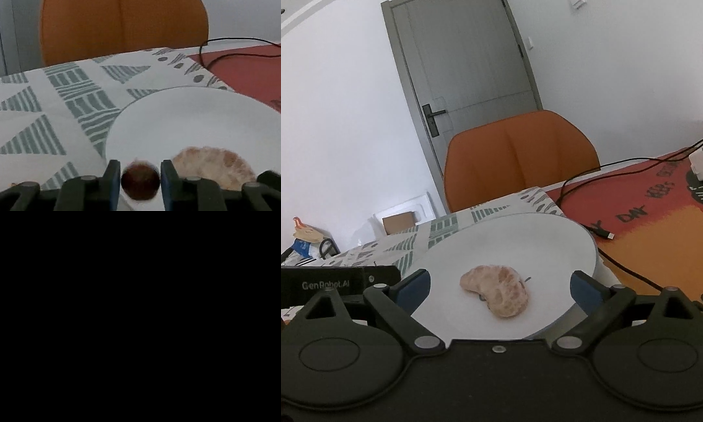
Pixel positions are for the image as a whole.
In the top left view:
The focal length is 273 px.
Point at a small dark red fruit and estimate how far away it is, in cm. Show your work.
Position in the image: (140, 184)
Edges: (140, 162), (140, 201)
Span in pixels = 201 - 162 = 39 px
True span ≈ 2.0 cm
Depth = focal length * true span / span in pixels = 273 * 2.0 / 39 = 14.0 cm
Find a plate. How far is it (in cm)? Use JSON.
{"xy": [236, 114], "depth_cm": 30.2}
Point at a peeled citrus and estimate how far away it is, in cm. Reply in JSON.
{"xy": [214, 163], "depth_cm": 24.2}
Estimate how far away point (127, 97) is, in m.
0.36
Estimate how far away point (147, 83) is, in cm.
39.1
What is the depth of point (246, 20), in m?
0.93
